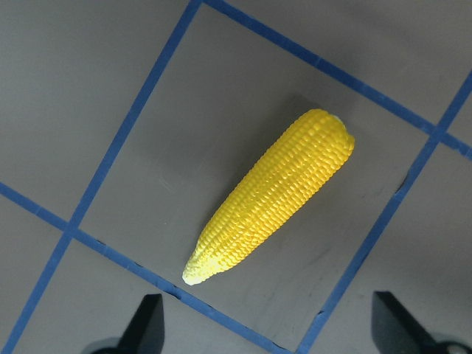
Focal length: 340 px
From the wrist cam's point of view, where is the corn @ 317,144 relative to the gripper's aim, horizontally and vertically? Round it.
Shift it 0.05 m right and 0.07 m up.

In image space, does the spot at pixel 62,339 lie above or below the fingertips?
In the image, the spot at pixel 62,339 is below the fingertips.

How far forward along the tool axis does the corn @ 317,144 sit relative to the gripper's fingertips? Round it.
Around 0.10 m to go.

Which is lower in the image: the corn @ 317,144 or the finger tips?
In the image, the finger tips appear lower than the corn @ 317,144.

